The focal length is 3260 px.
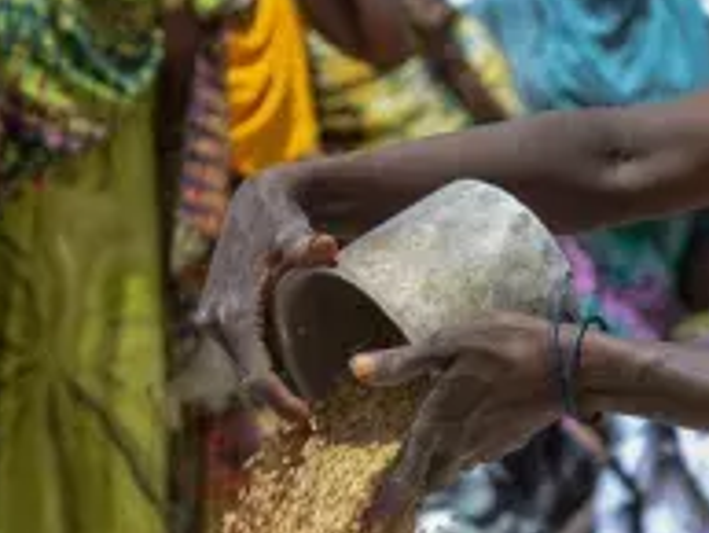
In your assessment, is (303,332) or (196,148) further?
(196,148)

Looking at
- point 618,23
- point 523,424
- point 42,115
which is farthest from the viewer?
point 618,23

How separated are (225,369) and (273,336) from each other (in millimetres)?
4391

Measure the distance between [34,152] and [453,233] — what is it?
4115 mm

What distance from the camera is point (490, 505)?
8826 millimetres

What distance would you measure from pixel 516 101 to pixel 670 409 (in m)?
6.85

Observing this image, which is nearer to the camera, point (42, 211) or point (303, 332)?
point (303, 332)

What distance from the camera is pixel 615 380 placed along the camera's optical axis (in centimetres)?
345

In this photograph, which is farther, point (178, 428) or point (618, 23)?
point (618, 23)

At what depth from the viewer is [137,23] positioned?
25.9 feet

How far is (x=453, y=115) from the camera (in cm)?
974

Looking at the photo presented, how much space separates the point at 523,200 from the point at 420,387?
53cm

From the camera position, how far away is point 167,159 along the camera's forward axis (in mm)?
8070

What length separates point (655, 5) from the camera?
11267 mm

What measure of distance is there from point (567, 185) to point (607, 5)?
7112 millimetres

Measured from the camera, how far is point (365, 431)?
3.75 m

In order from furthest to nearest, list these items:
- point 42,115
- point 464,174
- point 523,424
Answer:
1. point 42,115
2. point 464,174
3. point 523,424

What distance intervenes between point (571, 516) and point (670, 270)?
146cm

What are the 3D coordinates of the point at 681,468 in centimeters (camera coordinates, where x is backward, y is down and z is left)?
(-898, 56, -90)

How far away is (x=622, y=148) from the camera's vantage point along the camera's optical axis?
415cm

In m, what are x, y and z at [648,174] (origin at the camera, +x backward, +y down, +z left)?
(-4.14, -0.12, -0.37)

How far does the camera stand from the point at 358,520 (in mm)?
3602

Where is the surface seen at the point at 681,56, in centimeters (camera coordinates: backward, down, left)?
(-1113, -71, -111)
